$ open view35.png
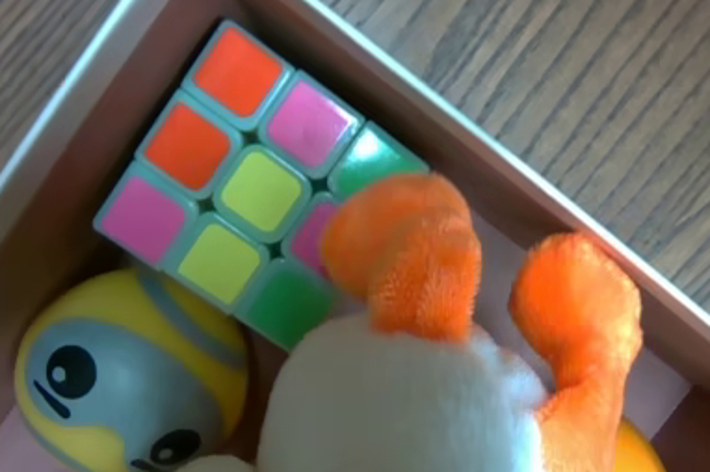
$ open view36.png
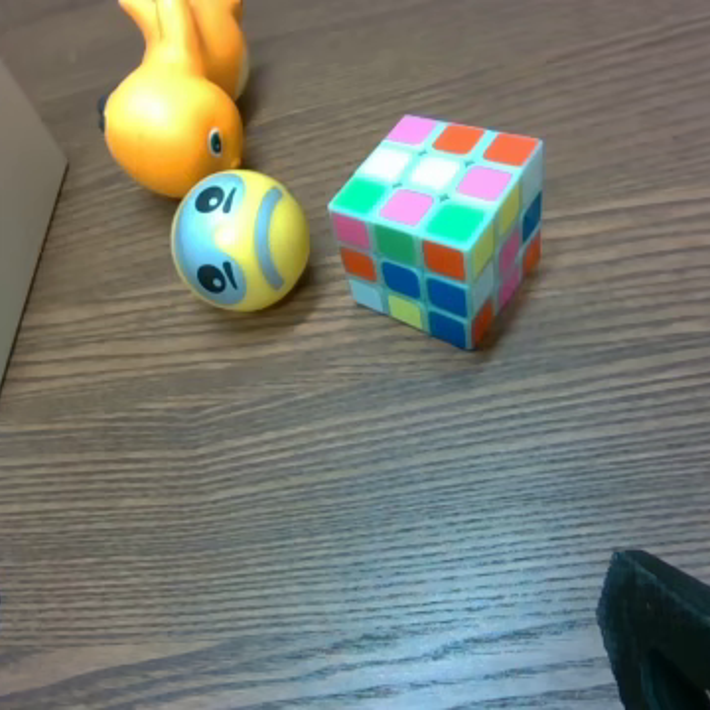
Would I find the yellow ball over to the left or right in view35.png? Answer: left
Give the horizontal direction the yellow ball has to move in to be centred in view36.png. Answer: right
